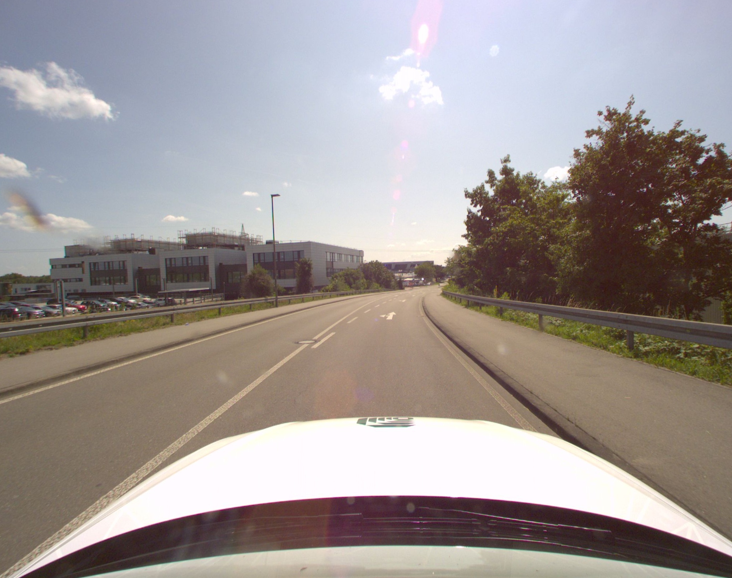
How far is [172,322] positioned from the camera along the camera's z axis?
1398cm

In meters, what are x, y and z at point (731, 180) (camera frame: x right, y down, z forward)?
(8.73, -2.55, 7.88)

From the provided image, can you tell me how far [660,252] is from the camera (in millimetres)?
11551

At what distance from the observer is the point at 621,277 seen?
406 inches

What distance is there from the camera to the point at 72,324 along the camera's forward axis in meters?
9.56

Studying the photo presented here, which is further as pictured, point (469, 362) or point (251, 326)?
point (251, 326)

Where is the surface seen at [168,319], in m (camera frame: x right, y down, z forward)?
(-8.07, 1.24, 14.56)

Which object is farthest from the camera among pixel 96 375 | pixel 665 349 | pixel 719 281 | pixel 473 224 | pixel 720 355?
pixel 473 224

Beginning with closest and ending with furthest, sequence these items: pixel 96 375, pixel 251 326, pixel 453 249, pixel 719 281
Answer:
pixel 96 375 → pixel 719 281 → pixel 251 326 → pixel 453 249

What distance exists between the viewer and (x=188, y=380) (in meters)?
5.90

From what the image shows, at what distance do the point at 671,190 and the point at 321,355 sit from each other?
32.4 feet

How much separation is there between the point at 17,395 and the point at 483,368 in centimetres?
727

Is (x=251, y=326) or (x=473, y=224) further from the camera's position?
(x=473, y=224)

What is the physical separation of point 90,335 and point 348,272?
60.0m

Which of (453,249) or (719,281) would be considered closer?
(719,281)

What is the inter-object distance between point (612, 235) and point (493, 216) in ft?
45.0

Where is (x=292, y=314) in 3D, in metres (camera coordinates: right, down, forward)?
(-4.07, 1.43, 19.68)

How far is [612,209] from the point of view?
35.4 feet

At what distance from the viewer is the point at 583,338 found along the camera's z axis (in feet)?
25.1

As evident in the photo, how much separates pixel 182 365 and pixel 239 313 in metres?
12.7

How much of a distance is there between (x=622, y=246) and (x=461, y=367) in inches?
326

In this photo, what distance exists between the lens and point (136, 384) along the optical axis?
5.76m

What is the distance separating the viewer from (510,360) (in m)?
6.25
